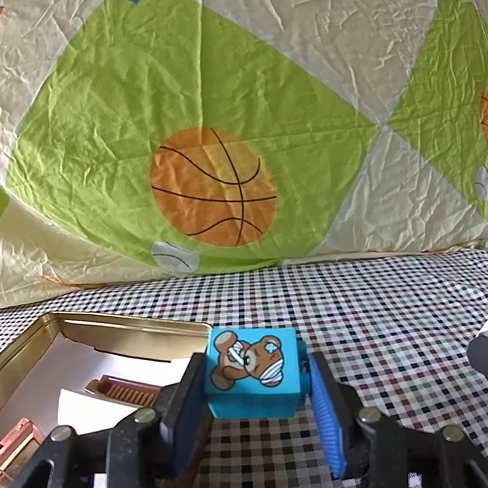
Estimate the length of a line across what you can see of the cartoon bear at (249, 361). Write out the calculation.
True size ≈ 2.6 cm
Opposite edges: (218, 359), (283, 365)
Size in the image = √((283 - 218)² + (365 - 359)²) = 65 px
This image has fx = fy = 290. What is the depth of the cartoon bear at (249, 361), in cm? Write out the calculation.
Distance = focal length × true size / size in the image = 290 × 2.6 / 65 = 11.6 cm
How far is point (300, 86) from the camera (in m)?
0.294
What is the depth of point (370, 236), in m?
0.407
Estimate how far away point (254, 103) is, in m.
0.297
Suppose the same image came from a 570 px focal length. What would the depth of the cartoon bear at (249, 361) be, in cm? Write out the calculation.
Distance = focal length × true size / size in the image = 570 × 2.6 / 65 = 22.8 cm
